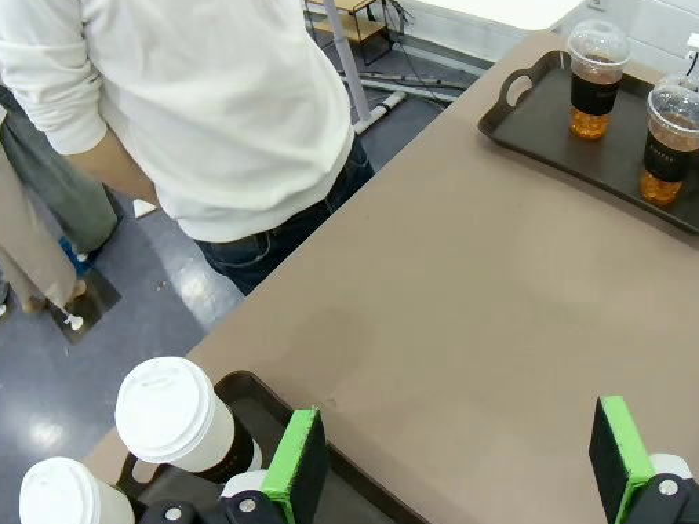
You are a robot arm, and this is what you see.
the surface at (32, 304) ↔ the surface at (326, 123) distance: 178 centimeters.
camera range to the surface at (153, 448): 35 centimeters.
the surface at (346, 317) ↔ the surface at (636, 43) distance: 168 centimeters.
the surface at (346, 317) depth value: 59 centimeters.
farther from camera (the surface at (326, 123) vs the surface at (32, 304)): The surface at (32, 304).
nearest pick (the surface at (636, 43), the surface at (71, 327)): The surface at (636, 43).
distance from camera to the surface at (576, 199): 63 centimeters.
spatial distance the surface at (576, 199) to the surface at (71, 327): 193 centimeters.
